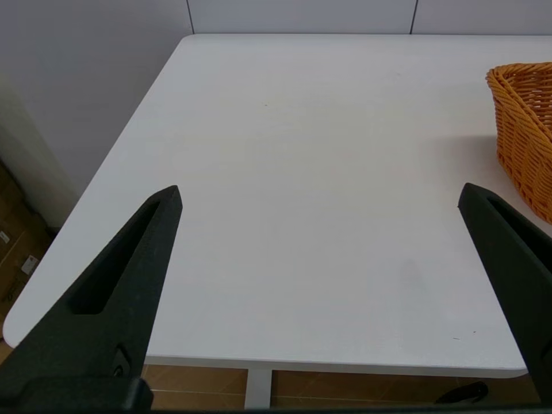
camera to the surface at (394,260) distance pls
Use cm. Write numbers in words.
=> Thirty-two centimetres
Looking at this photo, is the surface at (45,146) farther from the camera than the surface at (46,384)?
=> Yes
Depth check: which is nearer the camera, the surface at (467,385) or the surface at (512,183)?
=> The surface at (512,183)
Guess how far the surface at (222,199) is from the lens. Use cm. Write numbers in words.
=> Thirty-nine centimetres
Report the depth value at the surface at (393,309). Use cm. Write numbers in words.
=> Twenty-nine centimetres
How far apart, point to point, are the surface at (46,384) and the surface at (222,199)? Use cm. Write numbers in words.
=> Thirty-three centimetres
